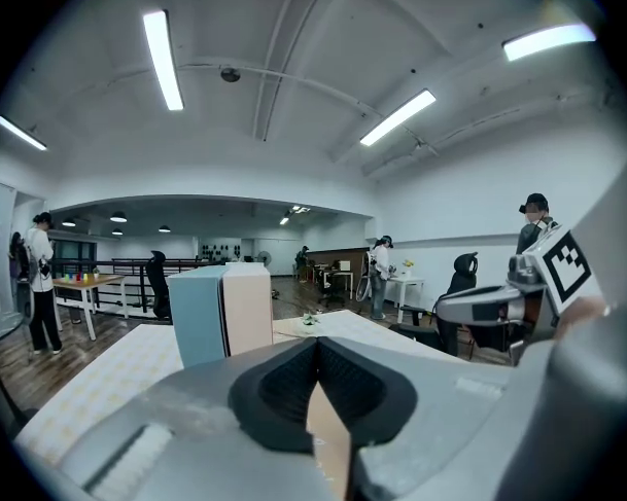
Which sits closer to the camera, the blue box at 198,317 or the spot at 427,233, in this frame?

blue box at 198,317

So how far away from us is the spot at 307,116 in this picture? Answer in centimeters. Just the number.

220.6

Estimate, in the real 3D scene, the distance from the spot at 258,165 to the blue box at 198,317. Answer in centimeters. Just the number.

307.8

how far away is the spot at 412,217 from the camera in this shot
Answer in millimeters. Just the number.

2754

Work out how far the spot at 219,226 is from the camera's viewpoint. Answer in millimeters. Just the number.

4827

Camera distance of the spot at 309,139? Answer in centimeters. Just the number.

278.5

